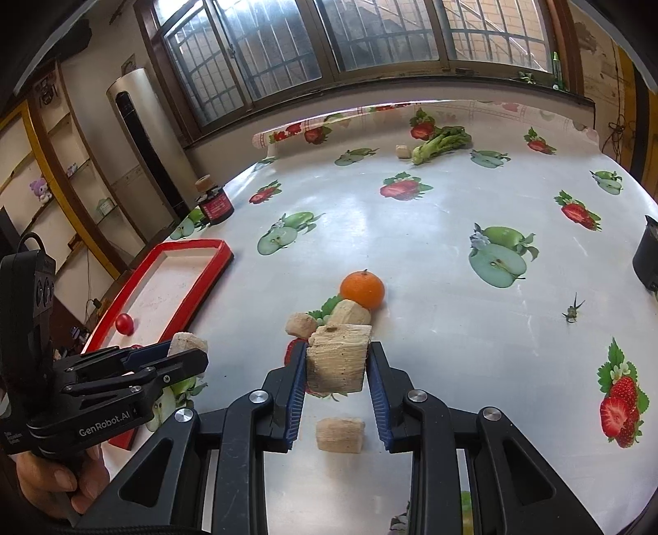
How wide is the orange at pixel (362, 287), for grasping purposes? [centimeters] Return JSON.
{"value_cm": 3.5}

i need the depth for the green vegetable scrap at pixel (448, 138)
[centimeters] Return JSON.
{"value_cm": 37.4}

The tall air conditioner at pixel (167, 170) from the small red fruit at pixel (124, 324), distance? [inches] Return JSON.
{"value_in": 69.8}

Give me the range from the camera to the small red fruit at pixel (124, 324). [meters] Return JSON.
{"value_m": 0.268}

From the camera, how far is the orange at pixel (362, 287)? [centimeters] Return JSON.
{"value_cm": 19.2}

